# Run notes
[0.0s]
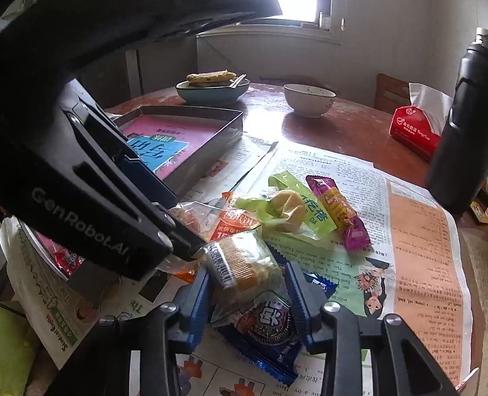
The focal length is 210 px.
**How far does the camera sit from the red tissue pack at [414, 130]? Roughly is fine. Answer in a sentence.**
The camera is 32 centimetres from the red tissue pack at [414, 130].

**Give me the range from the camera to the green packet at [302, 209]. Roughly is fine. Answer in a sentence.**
It's roughly 15 centimetres from the lens.

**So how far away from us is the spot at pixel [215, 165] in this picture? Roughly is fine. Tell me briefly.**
26 centimetres, roughly.

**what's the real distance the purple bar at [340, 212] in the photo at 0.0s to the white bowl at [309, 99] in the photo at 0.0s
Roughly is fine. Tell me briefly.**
Looks like 29 centimetres.

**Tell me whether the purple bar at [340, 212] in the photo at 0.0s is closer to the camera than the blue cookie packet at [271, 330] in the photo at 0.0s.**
no

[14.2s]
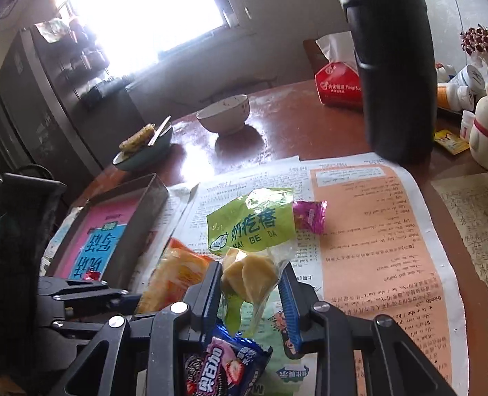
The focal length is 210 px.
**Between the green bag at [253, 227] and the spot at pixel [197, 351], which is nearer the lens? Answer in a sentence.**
The spot at pixel [197, 351] sits closer.

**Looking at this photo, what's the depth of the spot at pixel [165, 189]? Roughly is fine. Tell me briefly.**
Maybe 32 centimetres.

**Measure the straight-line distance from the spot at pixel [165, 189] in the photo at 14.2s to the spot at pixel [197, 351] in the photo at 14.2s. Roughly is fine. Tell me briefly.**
Close to 29 centimetres.

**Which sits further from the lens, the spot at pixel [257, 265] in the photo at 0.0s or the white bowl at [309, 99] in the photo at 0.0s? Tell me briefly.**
Farther: the white bowl at [309, 99] in the photo at 0.0s

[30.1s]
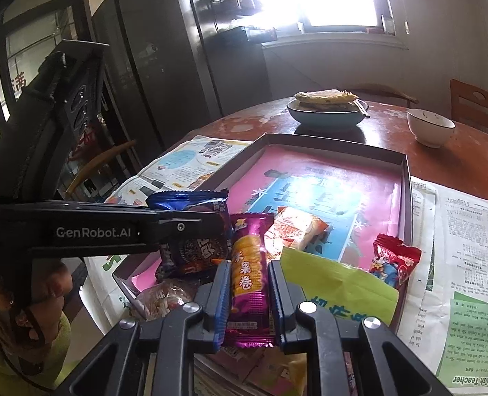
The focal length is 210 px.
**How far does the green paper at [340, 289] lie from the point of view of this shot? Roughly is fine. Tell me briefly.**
Around 9 centimetres.

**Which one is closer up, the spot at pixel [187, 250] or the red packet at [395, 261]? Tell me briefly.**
The red packet at [395, 261], I think.

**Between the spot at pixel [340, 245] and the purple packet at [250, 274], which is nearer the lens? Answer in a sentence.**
The purple packet at [250, 274] is nearer the lens.

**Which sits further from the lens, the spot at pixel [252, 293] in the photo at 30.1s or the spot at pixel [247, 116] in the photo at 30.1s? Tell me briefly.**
Probably the spot at pixel [247, 116] in the photo at 30.1s.

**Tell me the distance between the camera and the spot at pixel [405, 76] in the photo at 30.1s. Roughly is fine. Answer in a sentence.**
It's 78 centimetres away.

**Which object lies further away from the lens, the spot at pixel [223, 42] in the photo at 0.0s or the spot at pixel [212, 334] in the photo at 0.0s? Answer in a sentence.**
The more distant is the spot at pixel [223, 42] in the photo at 0.0s.

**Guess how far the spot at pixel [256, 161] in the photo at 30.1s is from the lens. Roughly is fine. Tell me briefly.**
Estimated at 32 centimetres.

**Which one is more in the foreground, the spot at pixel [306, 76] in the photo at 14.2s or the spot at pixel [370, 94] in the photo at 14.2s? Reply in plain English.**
Looks like the spot at pixel [370, 94] in the photo at 14.2s.

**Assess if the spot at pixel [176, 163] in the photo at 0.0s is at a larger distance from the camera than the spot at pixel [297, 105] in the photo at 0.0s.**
no

